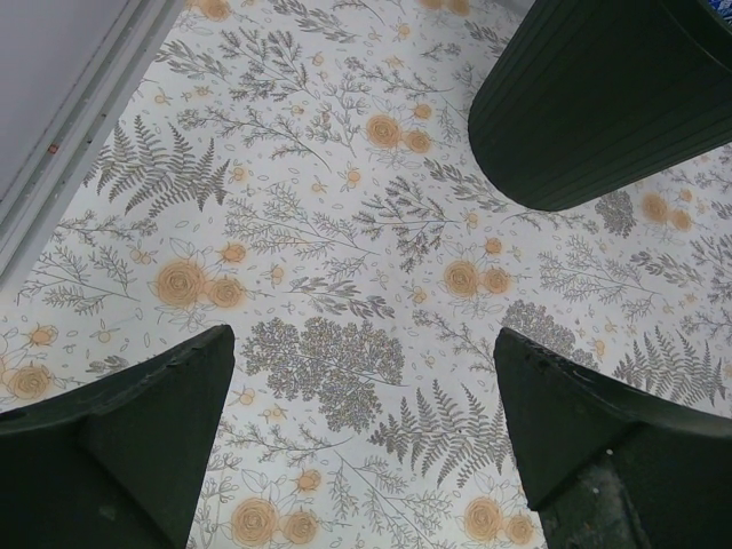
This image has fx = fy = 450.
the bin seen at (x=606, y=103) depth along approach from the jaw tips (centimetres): 23
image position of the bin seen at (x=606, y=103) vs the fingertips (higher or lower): higher
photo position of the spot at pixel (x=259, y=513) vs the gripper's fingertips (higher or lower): lower
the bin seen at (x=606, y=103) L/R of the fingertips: right
